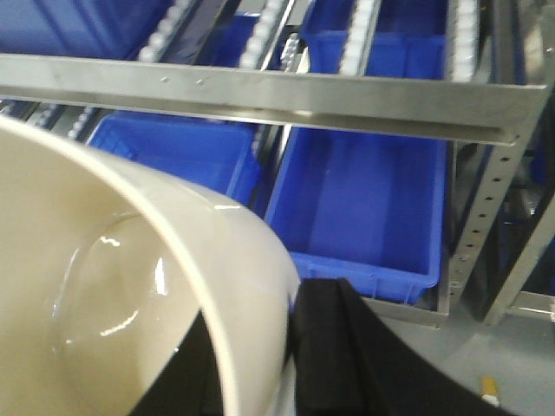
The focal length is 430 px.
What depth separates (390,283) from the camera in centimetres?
85.4

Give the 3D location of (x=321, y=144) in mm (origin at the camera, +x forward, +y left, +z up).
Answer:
(1147, -118, 132)

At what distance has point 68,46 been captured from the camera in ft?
2.085

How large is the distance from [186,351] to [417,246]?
3.195ft

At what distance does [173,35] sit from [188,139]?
508mm

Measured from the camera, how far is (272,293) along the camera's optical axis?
0.102 metres

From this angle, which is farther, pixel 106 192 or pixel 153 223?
pixel 106 192

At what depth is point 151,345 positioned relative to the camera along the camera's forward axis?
161mm

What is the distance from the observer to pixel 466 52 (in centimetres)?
57.4

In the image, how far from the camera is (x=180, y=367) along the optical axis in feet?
0.248

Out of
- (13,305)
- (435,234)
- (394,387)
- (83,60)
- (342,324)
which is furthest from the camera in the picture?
(435,234)

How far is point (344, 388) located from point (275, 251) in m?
0.049

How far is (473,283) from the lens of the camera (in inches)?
42.15

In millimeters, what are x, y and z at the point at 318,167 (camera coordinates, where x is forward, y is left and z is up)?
(1141, -111, 69)

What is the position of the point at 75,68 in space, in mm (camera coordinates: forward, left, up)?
(605, 281, 175)

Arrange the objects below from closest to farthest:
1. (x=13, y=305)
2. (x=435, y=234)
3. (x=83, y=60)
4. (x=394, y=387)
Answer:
(x=394, y=387) → (x=13, y=305) → (x=83, y=60) → (x=435, y=234)

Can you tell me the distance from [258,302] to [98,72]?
0.602 m

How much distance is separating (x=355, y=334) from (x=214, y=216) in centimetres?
4.4

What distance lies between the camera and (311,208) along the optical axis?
44.93 inches

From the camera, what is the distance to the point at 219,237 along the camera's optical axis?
0.096 m

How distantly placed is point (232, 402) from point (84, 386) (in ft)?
0.367

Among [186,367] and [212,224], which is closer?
[186,367]

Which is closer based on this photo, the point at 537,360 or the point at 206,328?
the point at 206,328
